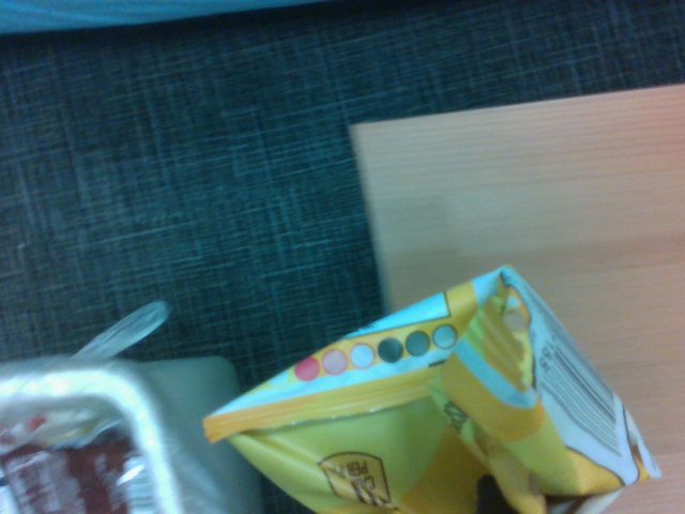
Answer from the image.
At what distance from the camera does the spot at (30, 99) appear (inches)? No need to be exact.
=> Depth: 18 in.
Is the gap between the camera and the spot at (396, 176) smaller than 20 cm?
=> Nope
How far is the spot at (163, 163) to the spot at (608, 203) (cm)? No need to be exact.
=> Straight line: 28 cm.
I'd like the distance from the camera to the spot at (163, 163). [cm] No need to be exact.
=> Depth: 44 cm.
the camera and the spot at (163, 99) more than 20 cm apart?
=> Yep
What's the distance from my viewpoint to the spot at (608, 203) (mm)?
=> Around 300 mm.
